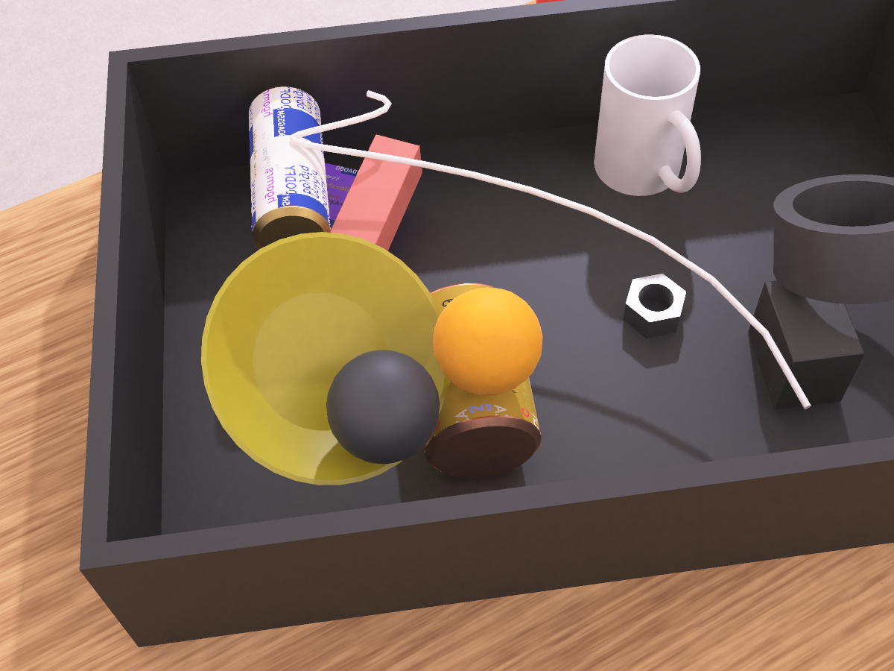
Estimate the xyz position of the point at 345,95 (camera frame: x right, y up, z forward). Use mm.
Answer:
(-78, 183, 855)

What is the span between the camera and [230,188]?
2.911 ft

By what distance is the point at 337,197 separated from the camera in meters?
0.841

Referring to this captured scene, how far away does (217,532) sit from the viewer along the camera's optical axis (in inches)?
23.33

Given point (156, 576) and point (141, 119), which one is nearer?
point (156, 576)

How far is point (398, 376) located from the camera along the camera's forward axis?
0.634 meters

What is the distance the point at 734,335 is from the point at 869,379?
95 mm

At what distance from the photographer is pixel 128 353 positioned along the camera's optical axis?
0.694 meters

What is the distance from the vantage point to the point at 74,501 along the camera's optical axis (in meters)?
0.739

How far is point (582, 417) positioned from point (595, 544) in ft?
0.433

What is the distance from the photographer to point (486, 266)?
2.741 ft

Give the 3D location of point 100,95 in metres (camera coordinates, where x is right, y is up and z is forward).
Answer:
(-0.647, 0.448, 2.098)

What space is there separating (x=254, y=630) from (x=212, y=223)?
33.0cm

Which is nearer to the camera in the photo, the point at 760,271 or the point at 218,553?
the point at 218,553

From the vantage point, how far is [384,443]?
63.2 cm

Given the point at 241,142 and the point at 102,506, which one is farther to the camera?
the point at 241,142

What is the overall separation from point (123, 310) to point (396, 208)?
8.25 inches
